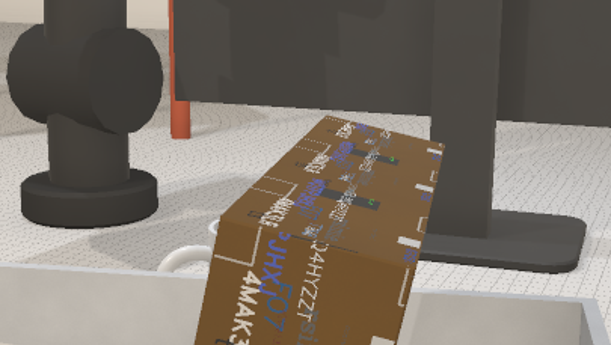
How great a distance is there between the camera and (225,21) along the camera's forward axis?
0.961m

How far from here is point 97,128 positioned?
956mm

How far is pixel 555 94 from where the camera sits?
0.873 meters

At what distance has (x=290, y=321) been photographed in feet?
1.005

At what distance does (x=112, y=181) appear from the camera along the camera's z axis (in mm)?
978

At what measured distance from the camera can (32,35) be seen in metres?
0.972

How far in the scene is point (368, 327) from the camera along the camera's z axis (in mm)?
302

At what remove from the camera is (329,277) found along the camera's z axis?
301 millimetres

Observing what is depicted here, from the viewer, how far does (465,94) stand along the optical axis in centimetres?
87.2
